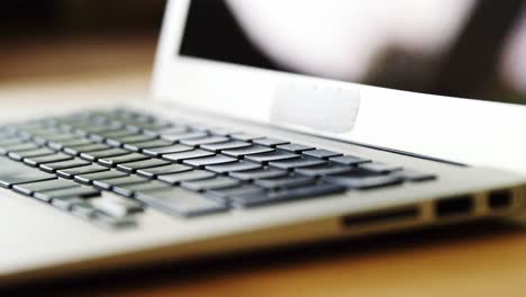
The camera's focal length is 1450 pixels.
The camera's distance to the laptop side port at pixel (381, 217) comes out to 396 mm.
